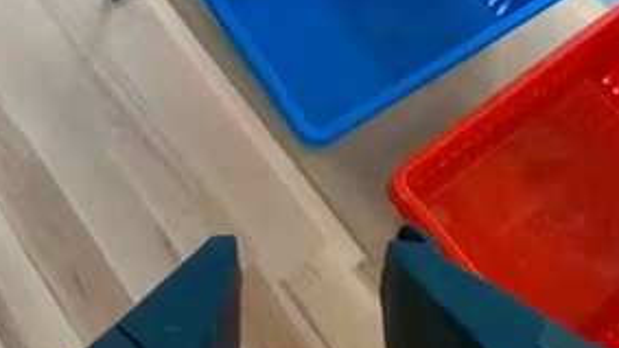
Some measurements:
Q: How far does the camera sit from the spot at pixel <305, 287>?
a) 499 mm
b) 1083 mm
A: a
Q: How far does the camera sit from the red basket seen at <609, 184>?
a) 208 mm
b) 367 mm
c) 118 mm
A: b
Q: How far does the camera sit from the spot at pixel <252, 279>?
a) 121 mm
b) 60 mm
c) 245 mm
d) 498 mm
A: d
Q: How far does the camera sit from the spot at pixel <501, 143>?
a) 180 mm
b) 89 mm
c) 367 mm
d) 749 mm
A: c
